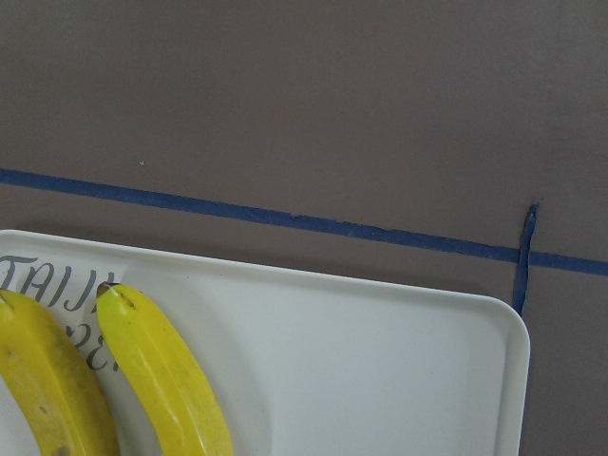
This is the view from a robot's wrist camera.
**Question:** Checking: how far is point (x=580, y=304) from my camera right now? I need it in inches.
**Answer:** Somewhere near 12.3 inches.

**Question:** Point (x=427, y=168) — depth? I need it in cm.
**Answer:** I'd estimate 31.3 centimetres.

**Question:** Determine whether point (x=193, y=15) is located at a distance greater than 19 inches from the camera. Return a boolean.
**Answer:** False

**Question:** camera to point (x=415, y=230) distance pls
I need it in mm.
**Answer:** 310 millimetres from the camera.

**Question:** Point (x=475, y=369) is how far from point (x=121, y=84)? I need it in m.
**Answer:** Around 0.314 metres, point to point.

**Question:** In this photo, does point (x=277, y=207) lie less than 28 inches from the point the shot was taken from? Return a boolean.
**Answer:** True

